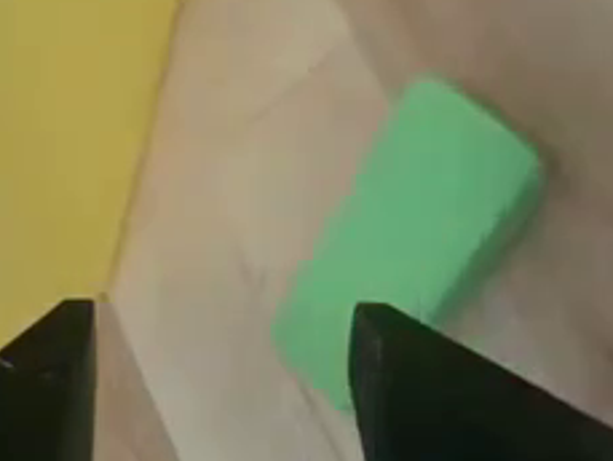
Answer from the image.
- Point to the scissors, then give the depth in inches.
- Scissors not found.
- Point to the short green stick.
- (410, 242)
